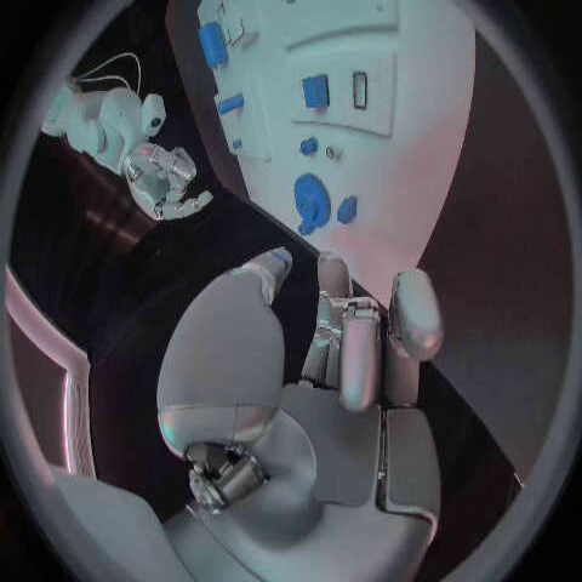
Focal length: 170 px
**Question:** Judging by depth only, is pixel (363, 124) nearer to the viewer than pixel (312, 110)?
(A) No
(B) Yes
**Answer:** B

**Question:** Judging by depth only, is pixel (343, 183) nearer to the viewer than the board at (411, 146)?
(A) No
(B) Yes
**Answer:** A

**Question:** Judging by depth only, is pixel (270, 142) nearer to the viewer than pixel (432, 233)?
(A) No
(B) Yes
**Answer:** A

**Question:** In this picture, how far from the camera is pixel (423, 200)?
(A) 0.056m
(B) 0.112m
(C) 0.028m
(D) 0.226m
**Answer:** B

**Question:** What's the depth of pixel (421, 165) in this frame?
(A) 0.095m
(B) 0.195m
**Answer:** A

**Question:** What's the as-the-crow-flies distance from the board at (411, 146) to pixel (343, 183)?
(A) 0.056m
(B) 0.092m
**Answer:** B

